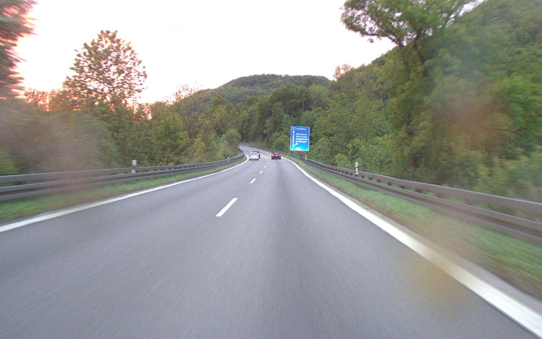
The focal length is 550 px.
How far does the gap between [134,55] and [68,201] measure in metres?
33.1

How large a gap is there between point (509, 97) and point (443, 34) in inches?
205

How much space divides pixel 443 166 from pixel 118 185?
58.3 ft

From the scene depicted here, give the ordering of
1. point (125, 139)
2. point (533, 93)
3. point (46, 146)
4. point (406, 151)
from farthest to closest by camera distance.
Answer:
point (125, 139)
point (406, 151)
point (533, 93)
point (46, 146)

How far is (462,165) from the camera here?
25450 millimetres

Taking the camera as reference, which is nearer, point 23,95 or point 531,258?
point 531,258

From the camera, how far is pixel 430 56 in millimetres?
33991

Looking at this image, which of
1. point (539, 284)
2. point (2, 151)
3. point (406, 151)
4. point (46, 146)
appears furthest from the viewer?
point (406, 151)

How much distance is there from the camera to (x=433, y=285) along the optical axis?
658 cm

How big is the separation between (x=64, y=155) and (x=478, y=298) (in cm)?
2250

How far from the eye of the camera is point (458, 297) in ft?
20.0

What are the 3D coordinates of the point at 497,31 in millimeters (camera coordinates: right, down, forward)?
(13272, -7708, 31423)

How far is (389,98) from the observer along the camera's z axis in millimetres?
35675

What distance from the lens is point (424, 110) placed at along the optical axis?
31104 mm

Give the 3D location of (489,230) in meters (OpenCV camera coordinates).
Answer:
(3.52, 0.95, 8.71)

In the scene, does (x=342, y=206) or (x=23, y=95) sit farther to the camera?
(x=23, y=95)

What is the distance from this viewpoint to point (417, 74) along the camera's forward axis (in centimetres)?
3608

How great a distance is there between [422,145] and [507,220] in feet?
84.1

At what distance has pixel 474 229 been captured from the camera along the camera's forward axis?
9.02m

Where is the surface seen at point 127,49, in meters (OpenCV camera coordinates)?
(-12.05, -9.58, 46.24)

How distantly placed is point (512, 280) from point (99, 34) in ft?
145

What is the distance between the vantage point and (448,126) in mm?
31620

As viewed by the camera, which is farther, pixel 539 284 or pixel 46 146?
pixel 46 146
